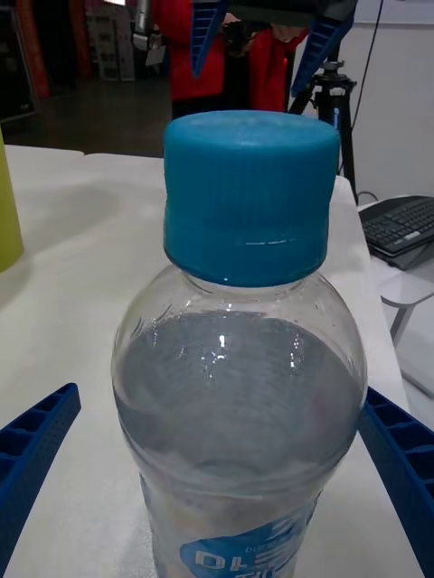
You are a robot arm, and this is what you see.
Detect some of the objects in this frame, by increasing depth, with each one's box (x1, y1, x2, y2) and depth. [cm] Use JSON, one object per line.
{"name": "black keyboard", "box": [361, 196, 434, 256], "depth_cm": 87.7}
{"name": "black tripod", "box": [289, 47, 358, 203], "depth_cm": 102.7}

